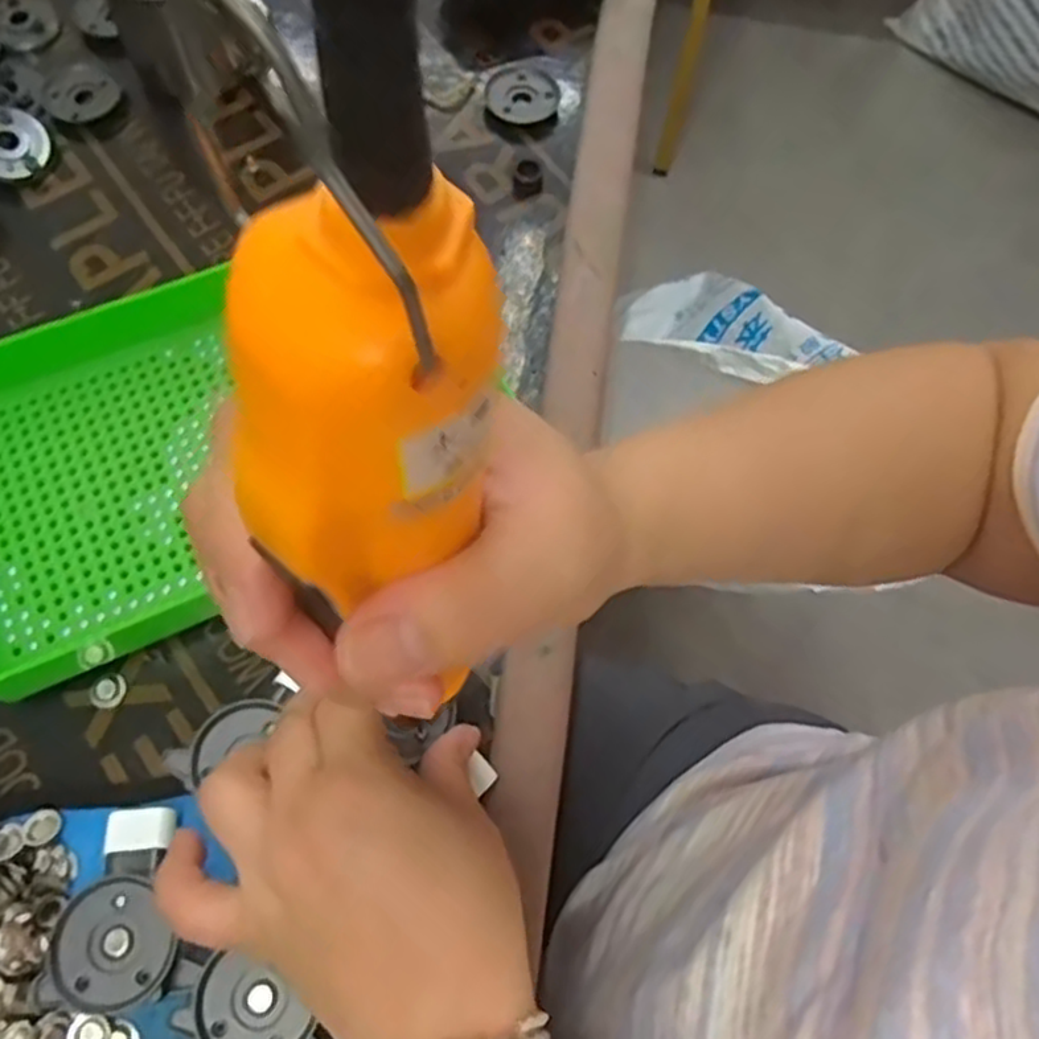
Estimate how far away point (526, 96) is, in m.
0.468
